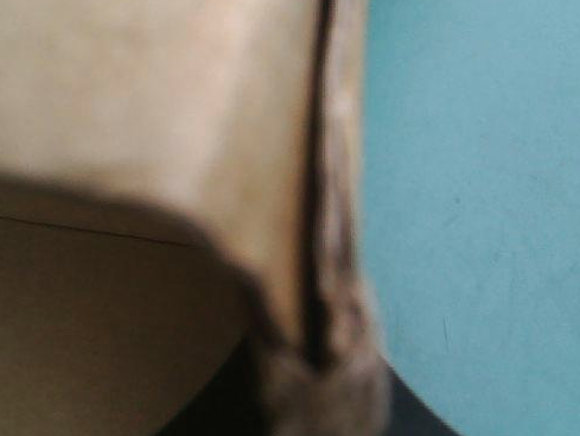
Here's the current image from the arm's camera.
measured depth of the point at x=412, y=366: 22.2 centimeters
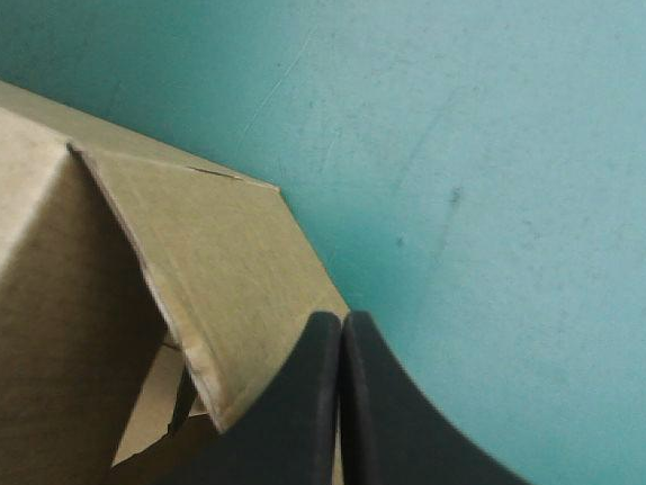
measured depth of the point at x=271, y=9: 29.5 centimeters
